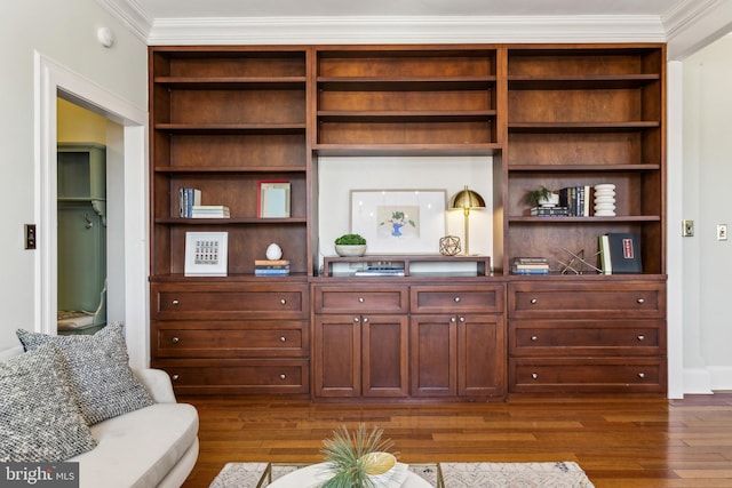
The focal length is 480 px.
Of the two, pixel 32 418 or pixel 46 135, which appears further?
pixel 46 135

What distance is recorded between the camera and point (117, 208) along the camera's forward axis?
142 inches

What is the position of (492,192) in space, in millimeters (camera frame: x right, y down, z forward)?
(1015, -414, 3830)

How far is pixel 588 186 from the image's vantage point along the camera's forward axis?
3686mm

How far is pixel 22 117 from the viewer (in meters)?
2.28

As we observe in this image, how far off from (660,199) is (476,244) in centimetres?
137

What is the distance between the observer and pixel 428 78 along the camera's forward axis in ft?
11.5

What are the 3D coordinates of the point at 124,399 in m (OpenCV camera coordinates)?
(-1.05, 0.68, 2.08)

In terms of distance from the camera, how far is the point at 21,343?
2.10 meters

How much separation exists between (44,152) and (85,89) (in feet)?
1.82

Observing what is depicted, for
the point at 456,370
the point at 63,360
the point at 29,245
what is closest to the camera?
the point at 63,360

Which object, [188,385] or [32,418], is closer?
[32,418]

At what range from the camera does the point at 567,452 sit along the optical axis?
2.66 m

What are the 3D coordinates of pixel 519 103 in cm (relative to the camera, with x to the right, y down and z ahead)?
(123, -112, 380)

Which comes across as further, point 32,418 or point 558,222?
point 558,222

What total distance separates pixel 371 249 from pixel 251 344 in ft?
3.86

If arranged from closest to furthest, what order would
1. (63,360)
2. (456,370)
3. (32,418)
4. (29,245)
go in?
(32,418)
(63,360)
(29,245)
(456,370)

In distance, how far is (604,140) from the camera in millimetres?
3830

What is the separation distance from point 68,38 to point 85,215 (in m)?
1.82

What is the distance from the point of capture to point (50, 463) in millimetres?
1566

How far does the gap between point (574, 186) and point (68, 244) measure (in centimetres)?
419

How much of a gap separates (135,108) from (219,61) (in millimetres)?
807

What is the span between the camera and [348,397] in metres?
3.41
